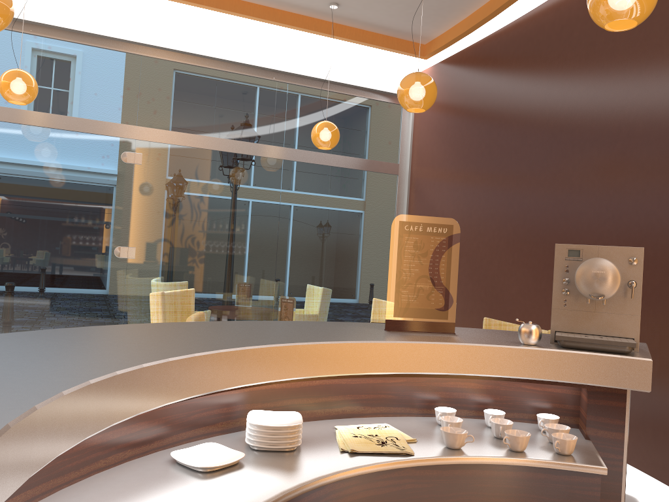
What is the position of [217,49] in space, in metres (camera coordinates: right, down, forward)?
(-1.29, -2.22, 6.38)

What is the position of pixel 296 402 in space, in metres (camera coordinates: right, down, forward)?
(-0.12, 0.47, 1.81)

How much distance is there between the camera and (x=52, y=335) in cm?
145

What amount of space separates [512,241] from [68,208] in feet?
14.5

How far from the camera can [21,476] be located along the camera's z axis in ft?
2.52

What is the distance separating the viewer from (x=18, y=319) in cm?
571

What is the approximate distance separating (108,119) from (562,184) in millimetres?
4488

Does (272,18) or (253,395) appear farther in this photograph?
(272,18)

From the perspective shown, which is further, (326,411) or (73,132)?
(73,132)

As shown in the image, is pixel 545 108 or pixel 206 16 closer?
pixel 545 108

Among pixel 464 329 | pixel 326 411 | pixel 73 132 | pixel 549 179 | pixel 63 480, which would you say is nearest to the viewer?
pixel 63 480

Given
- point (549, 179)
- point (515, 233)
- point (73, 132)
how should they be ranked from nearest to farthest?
point (549, 179), point (515, 233), point (73, 132)

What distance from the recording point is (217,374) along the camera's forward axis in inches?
54.4

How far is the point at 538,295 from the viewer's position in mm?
5047

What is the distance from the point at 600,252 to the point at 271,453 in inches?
48.9

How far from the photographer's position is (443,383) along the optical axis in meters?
1.99

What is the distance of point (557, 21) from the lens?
16.5 feet

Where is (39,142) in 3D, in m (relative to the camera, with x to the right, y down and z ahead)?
(-2.94, -1.08, 5.78)

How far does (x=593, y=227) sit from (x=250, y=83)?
4.06 m

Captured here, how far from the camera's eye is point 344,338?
1759 mm

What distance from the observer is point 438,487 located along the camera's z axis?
1581 millimetres

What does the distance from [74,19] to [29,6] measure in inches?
15.8

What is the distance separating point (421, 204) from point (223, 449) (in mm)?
5860
